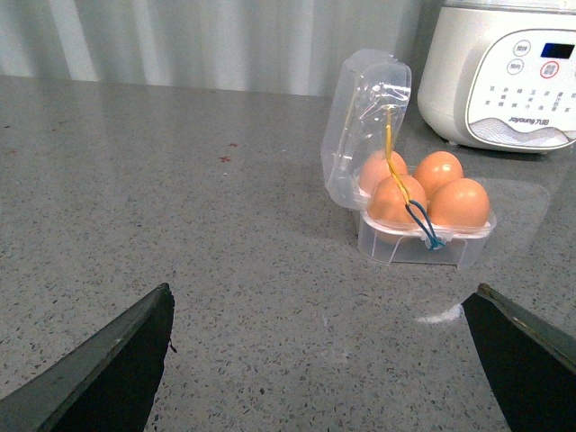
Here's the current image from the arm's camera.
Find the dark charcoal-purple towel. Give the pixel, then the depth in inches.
No dark charcoal-purple towel in this image
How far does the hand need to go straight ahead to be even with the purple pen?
No purple pen visible
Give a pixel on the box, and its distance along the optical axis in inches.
(396, 246), 10.2 inches
